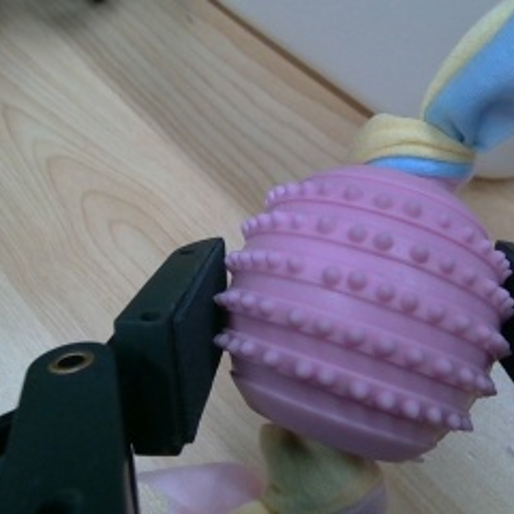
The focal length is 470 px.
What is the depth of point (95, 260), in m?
0.194
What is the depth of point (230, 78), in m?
0.242
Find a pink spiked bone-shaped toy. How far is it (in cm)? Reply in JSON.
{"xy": [367, 303], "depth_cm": 7.1}
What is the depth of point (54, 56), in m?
0.250
